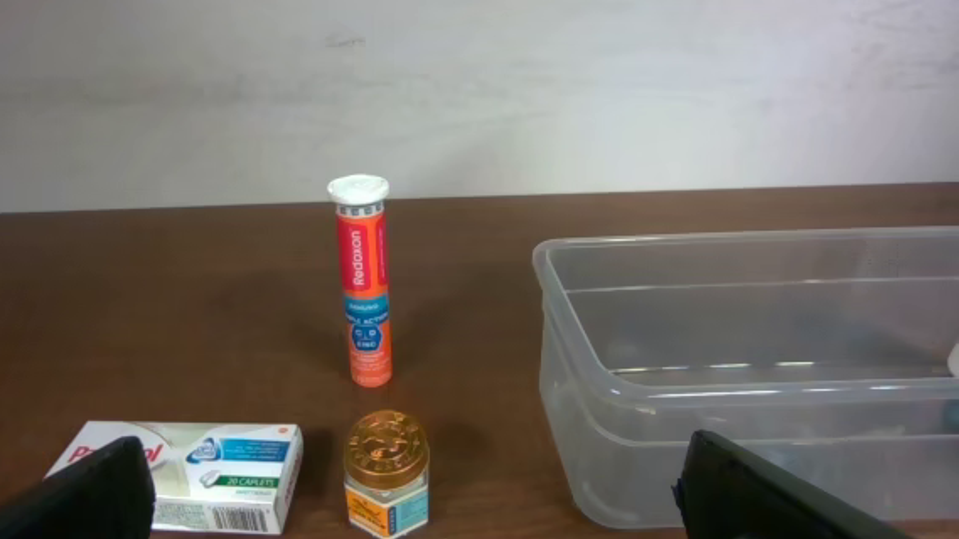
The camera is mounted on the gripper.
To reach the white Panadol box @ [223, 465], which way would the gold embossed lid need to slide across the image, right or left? left
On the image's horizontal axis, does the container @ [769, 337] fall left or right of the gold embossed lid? right
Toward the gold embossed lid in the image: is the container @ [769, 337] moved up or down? down
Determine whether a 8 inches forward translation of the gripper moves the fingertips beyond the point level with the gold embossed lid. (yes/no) yes
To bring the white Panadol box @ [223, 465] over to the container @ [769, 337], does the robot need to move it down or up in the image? up
